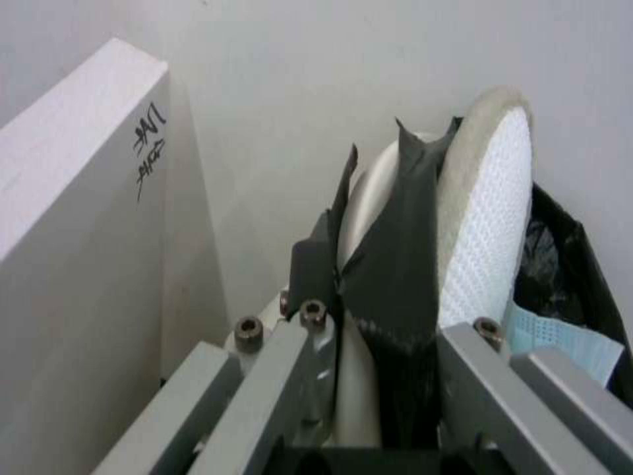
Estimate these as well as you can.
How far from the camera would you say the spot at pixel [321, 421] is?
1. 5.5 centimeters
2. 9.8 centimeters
2

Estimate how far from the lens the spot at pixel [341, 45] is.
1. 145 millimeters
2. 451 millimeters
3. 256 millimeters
1

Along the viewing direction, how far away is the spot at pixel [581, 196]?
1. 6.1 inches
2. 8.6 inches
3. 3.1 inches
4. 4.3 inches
1

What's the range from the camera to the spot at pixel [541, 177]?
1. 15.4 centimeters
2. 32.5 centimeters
1

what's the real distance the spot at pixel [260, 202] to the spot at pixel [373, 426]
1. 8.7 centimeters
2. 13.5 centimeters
2

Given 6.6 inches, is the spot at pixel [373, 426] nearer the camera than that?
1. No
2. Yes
2

